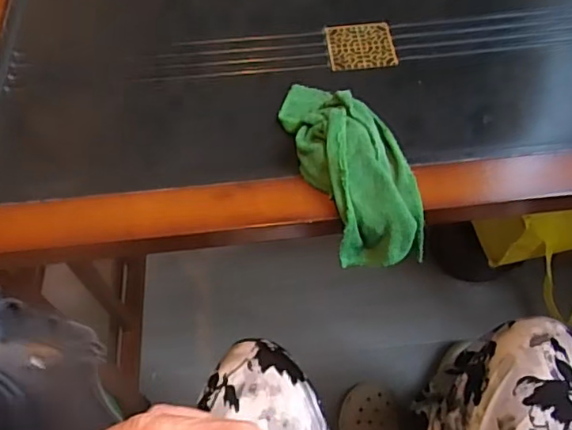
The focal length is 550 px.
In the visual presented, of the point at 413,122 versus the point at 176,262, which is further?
the point at 176,262

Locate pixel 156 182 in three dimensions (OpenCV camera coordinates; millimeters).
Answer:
(-115, -29, 500)

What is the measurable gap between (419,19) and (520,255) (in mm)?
394

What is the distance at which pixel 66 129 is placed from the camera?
0.518 meters

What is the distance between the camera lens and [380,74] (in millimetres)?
544

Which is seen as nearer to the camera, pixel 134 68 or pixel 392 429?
pixel 134 68

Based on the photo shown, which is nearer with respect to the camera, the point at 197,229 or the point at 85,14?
the point at 197,229

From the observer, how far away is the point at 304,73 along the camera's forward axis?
1.819 feet

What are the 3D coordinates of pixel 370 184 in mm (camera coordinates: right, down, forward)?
(68, -24, 439)

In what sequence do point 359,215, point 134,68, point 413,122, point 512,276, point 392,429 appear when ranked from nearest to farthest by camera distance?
1. point 359,215
2. point 413,122
3. point 134,68
4. point 392,429
5. point 512,276

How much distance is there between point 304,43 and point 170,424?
16.77 inches

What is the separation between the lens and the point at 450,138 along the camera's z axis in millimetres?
485

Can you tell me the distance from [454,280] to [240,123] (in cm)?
61.0

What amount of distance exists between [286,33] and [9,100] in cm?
27.4

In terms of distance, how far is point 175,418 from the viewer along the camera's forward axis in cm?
25.7

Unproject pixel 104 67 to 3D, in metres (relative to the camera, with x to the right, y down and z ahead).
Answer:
(-0.179, -0.145, 0.559)

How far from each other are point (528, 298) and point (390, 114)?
1.934 feet

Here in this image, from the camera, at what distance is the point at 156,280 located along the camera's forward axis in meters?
1.021

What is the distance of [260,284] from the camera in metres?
1.007

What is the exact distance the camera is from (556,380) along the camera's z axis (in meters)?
0.474

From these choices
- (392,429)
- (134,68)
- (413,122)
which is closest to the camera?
(413,122)

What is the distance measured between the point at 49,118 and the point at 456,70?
15.21 inches

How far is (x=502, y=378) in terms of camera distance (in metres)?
0.502
